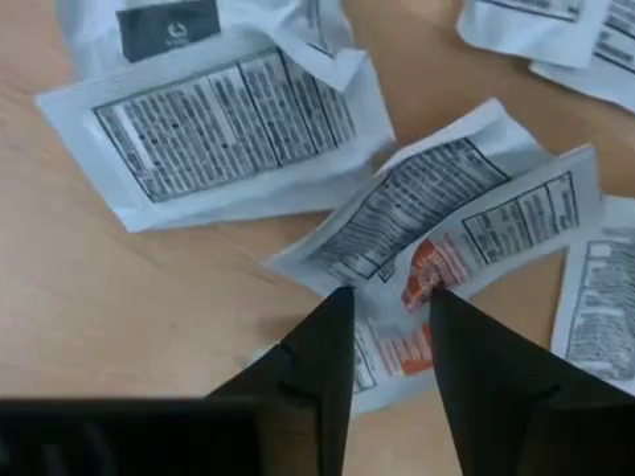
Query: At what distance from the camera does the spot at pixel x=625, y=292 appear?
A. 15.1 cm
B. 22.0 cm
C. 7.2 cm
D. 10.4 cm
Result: D
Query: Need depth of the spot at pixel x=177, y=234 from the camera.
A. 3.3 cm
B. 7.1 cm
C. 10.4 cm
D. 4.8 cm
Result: C
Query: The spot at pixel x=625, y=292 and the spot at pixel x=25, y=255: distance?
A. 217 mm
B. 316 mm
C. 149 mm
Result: C
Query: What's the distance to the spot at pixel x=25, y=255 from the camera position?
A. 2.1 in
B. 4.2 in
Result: B
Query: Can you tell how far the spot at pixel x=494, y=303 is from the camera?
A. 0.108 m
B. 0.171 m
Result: A
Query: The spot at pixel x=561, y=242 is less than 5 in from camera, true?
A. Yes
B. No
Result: A
